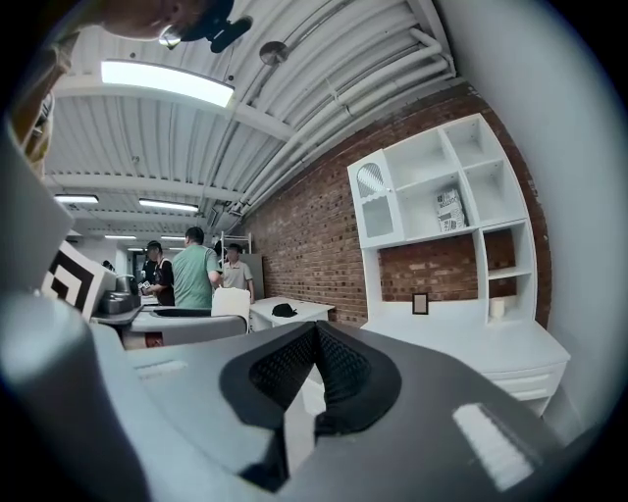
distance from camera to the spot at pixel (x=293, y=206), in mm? 2131 millimetres.
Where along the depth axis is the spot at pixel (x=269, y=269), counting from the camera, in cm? 258.7 centimetres.
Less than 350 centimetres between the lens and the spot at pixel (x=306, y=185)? Yep.
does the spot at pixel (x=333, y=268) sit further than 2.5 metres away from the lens Nope.
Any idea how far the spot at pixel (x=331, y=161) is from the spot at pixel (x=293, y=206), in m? 0.831 metres.
